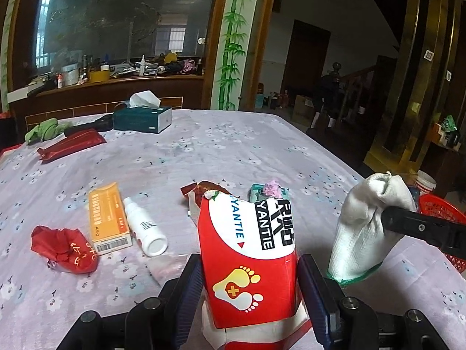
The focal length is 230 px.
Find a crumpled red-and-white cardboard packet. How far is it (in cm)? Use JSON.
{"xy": [250, 257], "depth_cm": 10.6}
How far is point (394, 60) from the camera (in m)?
3.36
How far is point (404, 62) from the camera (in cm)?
145.7
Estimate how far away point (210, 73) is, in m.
1.02
